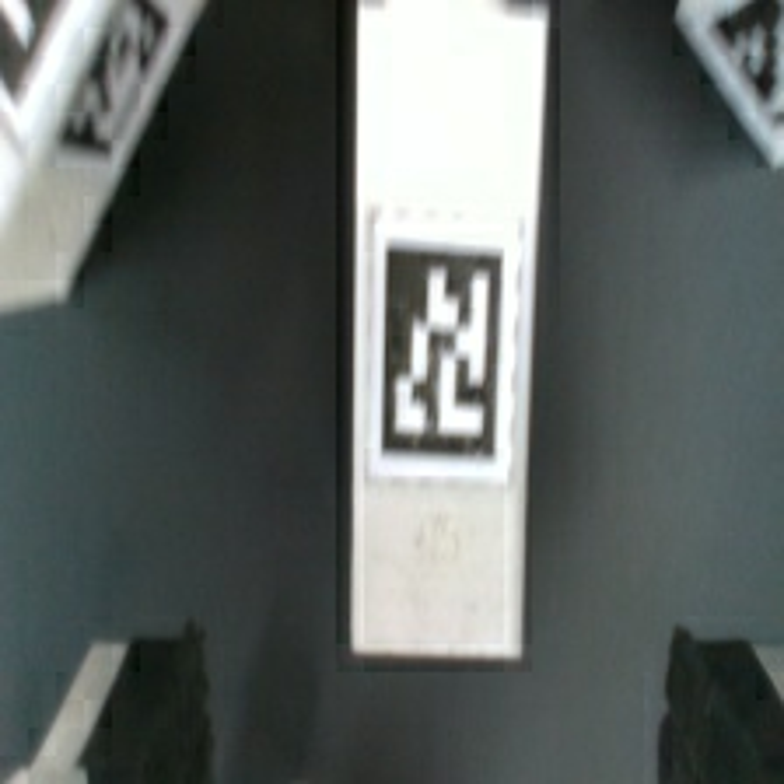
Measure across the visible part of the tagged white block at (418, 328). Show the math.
Real size ≈ 3.0 cm
Endpoints: (354, 327), (529, 330)
Size in the image = √((529 − 354)² + (330 − 327)²) = 175 px
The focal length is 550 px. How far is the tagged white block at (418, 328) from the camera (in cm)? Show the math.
Distance = focal length × real size ÷ size in the image = 550 × 3.0 ÷ 175 = 9.4 cm
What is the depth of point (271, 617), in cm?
12.6
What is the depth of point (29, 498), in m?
0.12
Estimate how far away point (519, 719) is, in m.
0.13
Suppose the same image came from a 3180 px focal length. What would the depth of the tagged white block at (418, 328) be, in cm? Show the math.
Distance = focal length × real size ÷ size in the image = 3180 × 3.0 ÷ 175 = 54.5 cm
